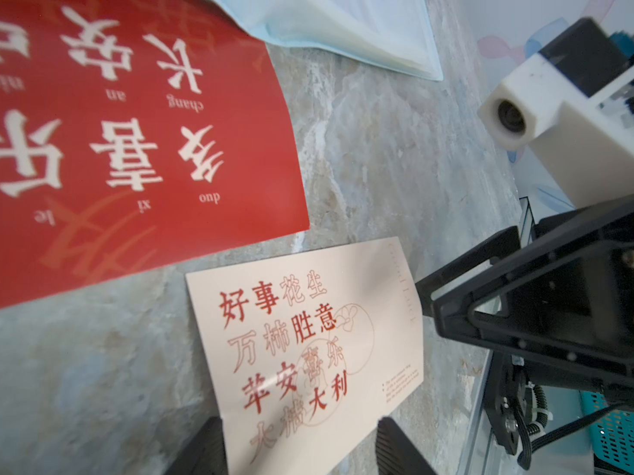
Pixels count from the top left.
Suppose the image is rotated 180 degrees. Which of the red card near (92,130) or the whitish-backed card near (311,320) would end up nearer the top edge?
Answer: the whitish-backed card
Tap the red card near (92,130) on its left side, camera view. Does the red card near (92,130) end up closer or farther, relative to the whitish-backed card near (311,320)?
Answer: closer
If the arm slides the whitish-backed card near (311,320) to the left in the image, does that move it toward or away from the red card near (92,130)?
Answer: toward
